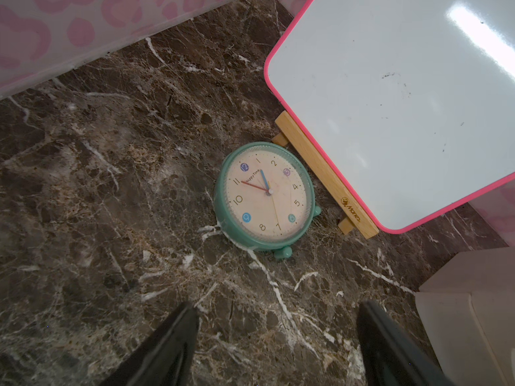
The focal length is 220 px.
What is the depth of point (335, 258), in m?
0.313
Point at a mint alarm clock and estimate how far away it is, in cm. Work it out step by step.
Position in the image: (264, 195)
Opposite edges: (234, 242), (293, 155)
Size in pixels = √((293 − 234)² + (242 − 155)²) = 105 px
Real size ≈ 12.7 cm
Depth = focal length × real size / size in pixels = 220 × 12.7 / 105 = 26.6 cm
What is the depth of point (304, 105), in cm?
27.9
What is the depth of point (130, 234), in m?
0.222
